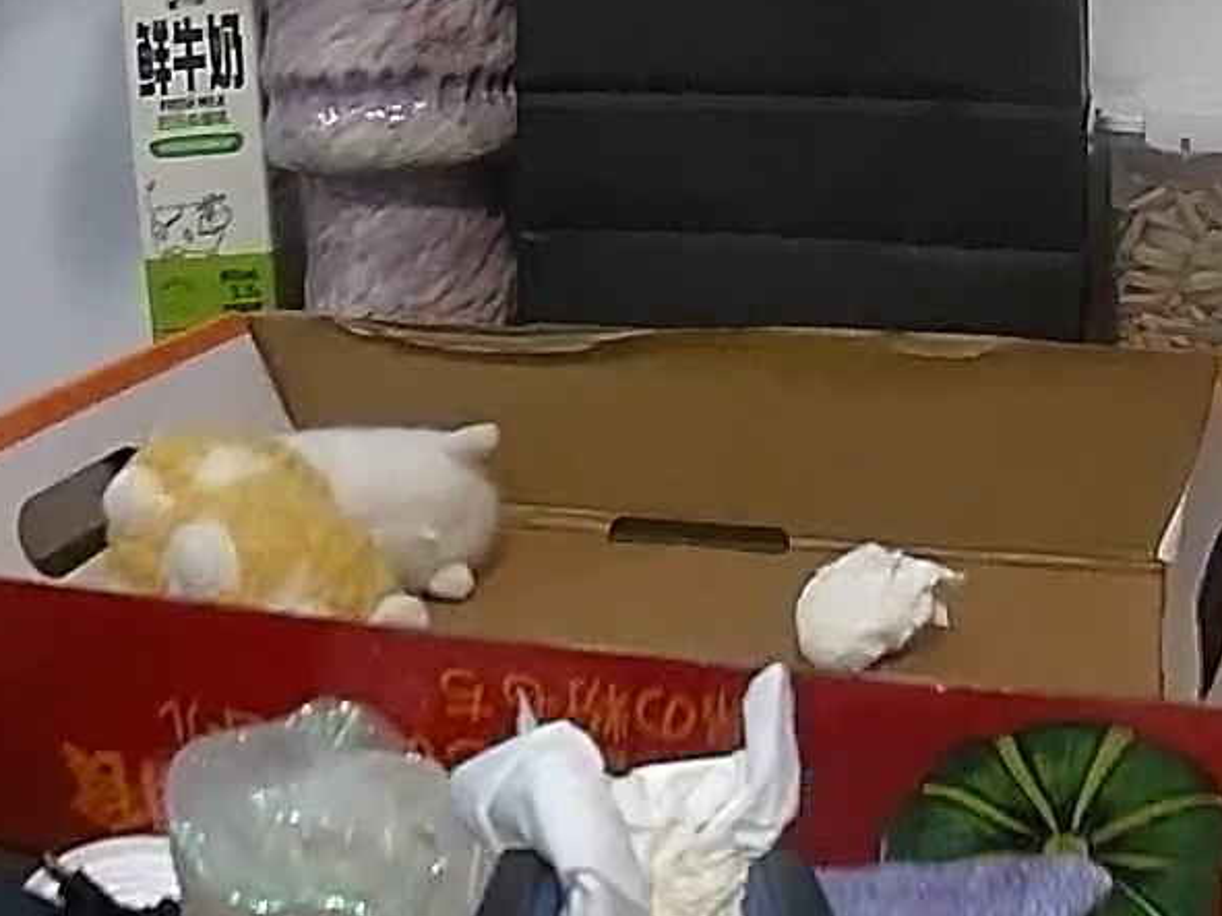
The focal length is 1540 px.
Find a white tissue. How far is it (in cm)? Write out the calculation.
Position in the image: (873, 594)
Edge pixels: (799, 643), (937, 564)
Size in pixels = sqrt((937 - 799)^2 + (643 - 564)^2) = 159 px
Real size ≈ 4.3 cm
Distance = focal length * real size / size in pixels = 1540 * 4.3 / 159 = 41.6 cm
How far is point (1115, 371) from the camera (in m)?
0.448
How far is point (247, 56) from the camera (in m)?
0.754
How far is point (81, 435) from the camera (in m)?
0.439
